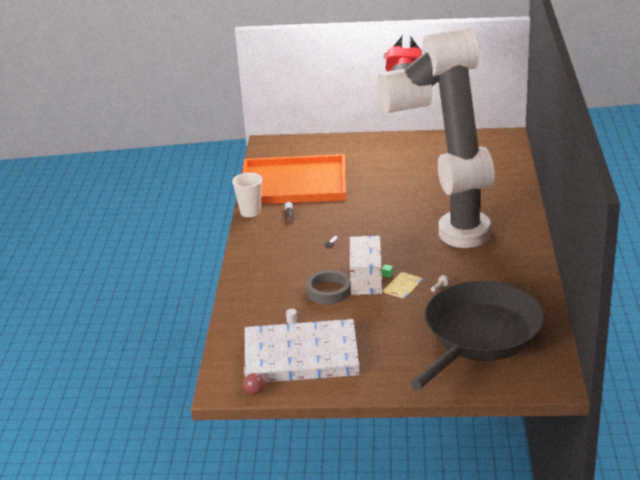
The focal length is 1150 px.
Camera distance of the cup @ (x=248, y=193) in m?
2.76 m.

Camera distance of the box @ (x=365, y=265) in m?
2.46 m.

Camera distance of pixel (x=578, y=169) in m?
2.22 m.

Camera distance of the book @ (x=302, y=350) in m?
2.30 m.

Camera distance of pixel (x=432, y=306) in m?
2.38 m.

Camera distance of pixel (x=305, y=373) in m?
2.26 m.

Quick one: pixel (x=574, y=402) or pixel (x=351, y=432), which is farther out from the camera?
Pixel (x=351, y=432).

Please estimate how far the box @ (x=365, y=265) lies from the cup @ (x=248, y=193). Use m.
0.43 m.

